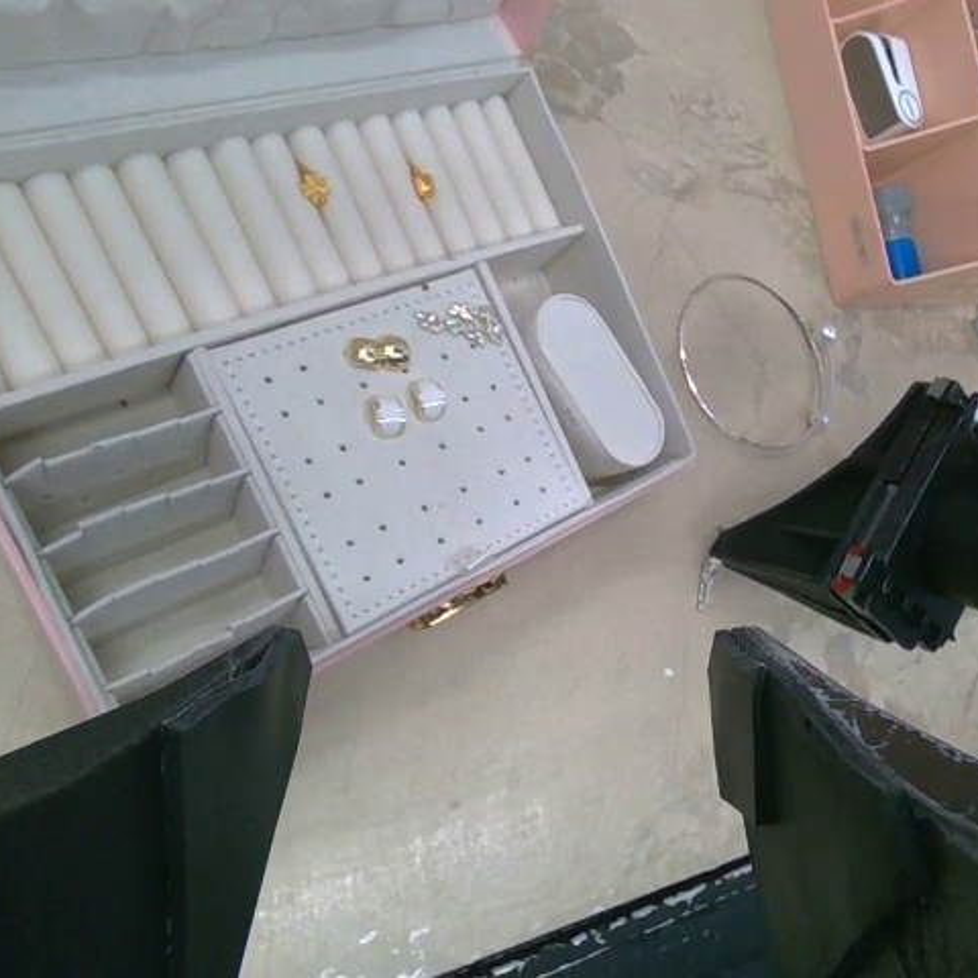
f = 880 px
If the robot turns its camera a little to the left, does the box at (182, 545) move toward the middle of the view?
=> yes
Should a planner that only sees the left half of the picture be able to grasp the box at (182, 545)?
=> yes
